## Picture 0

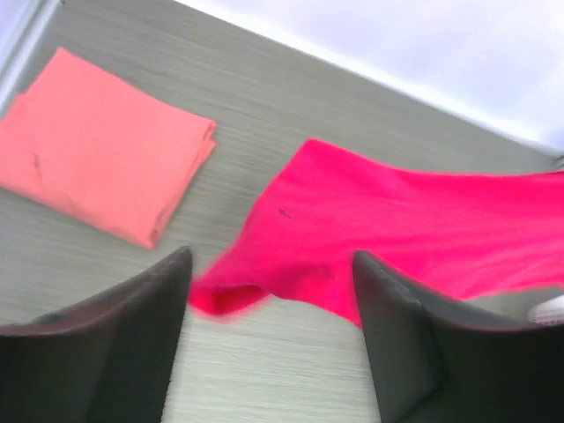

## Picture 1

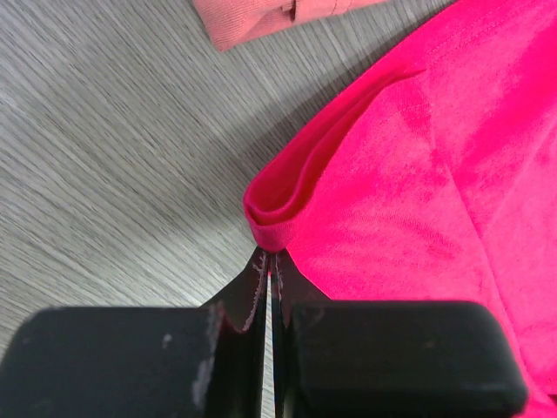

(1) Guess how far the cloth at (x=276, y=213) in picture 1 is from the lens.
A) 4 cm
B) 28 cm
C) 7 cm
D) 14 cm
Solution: D)
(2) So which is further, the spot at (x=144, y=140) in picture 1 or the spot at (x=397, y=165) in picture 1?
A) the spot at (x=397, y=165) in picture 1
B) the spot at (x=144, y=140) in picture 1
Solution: A)
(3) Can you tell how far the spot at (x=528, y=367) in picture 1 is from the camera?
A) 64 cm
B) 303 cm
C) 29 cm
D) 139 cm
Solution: C)
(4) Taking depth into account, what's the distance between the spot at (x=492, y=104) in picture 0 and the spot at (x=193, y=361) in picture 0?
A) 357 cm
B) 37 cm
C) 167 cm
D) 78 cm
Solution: D)
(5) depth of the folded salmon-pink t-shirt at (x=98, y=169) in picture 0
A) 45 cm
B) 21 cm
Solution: A)
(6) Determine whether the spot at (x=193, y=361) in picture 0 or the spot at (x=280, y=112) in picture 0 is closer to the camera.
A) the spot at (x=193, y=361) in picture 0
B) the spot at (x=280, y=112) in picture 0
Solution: A)
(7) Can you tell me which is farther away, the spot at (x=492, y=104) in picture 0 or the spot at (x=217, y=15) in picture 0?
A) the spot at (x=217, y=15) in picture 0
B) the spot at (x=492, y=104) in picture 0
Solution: B)
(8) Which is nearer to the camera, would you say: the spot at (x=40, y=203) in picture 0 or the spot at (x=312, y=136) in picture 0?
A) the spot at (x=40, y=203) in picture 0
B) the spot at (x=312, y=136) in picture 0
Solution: A)
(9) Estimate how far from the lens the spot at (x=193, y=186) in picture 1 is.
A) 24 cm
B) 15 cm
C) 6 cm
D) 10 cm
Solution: B)
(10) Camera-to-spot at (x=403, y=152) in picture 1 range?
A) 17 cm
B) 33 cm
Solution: A)
